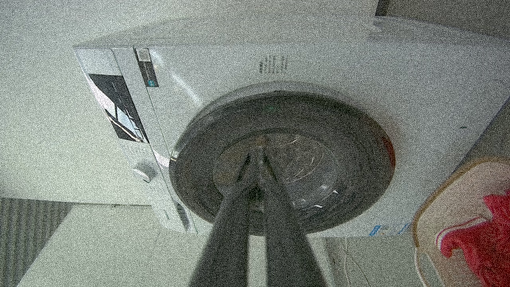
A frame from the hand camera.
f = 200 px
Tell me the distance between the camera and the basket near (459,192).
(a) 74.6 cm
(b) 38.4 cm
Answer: (b)
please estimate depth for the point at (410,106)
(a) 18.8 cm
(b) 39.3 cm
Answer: (b)
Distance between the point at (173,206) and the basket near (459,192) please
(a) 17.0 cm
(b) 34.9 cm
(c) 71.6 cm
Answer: (c)
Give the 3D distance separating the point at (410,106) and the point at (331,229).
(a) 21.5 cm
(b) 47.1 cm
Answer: (b)
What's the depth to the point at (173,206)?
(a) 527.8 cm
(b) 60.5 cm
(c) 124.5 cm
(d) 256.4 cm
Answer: (b)
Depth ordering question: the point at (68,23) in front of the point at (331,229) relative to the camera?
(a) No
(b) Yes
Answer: (a)
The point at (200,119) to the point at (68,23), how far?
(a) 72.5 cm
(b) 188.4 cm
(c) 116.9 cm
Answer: (c)
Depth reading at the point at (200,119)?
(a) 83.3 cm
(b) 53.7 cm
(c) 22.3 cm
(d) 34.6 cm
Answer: (d)
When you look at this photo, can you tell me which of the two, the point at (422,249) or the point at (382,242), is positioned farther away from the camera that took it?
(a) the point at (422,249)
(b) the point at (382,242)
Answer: (b)
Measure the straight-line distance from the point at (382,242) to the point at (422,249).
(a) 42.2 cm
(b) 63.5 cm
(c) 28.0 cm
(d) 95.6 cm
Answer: (a)
